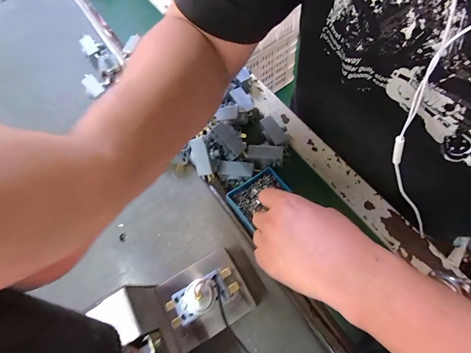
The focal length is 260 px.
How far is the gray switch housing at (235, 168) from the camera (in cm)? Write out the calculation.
Edges: (218, 166), (253, 171)
Physical size ≈ 4.6 cm
Size in the image = √((253 - 218)² + (171 - 166)²) = 35 px
Depth = focal length × physical size / size in the image = 260 × 4.6 / 35 = 34.2 cm
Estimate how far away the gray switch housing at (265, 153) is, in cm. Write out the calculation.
Edges: (247, 151), (283, 153)
Physical size ≈ 4.9 cm
Size in the image = √((283 - 247)² + (153 - 151)²) = 36 px
Depth = focal length × physical size / size in the image = 260 × 4.9 / 36 = 35.4 cm
